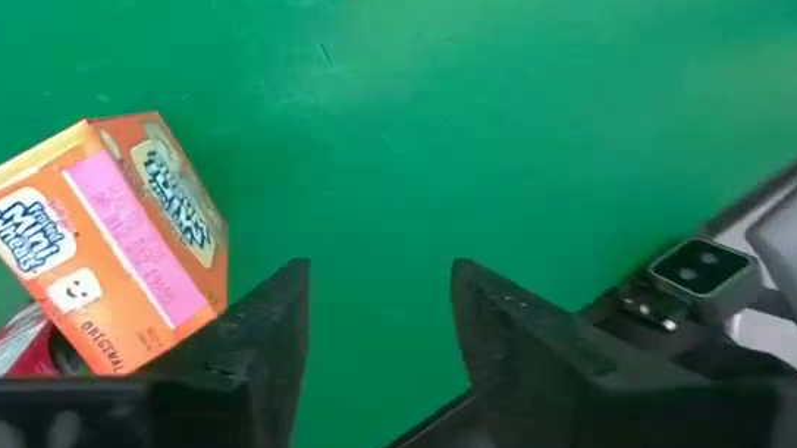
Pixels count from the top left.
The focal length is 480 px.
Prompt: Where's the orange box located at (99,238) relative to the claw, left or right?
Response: left

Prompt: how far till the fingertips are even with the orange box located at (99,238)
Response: 2.1cm

